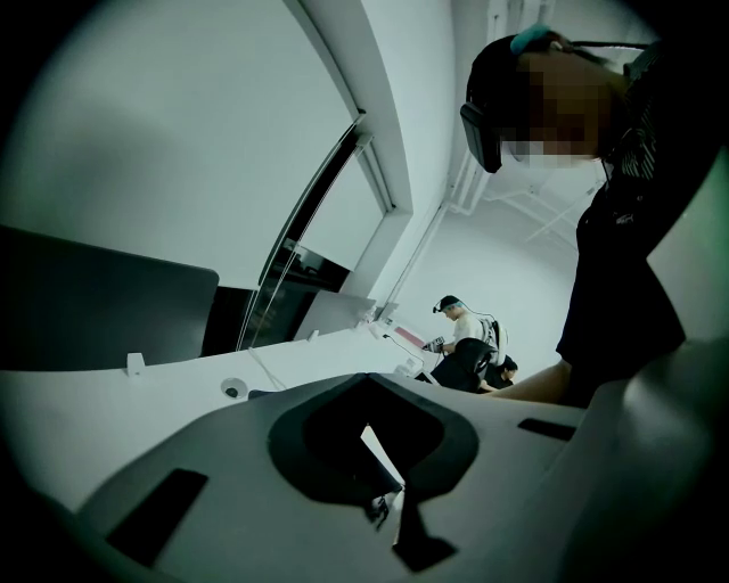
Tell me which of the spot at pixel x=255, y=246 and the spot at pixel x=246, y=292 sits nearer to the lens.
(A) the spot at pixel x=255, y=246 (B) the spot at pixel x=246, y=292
(A)

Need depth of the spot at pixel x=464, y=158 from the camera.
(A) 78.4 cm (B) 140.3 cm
(B)

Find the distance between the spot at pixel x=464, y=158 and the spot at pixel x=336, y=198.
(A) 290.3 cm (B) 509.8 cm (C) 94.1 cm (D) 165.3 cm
(D)

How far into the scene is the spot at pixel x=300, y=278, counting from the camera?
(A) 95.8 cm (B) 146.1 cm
(A)

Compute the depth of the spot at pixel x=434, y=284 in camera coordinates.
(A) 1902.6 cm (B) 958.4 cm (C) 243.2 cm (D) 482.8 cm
(C)

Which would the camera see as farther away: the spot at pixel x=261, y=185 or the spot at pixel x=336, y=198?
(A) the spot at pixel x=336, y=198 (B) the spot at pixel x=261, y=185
(A)

